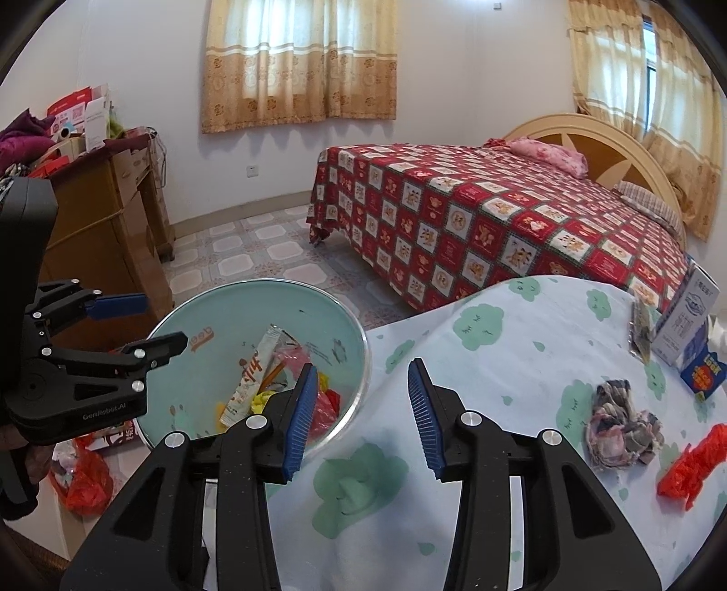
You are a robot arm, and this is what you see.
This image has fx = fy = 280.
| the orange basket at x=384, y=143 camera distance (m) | not in the image |
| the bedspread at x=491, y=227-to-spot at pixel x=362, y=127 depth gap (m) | 1.42 |
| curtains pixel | x=300, y=64 |
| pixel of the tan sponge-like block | not visible |
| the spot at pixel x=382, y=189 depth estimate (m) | 0.92 |
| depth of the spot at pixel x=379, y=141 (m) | 2.17 |
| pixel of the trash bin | x=350, y=318 |
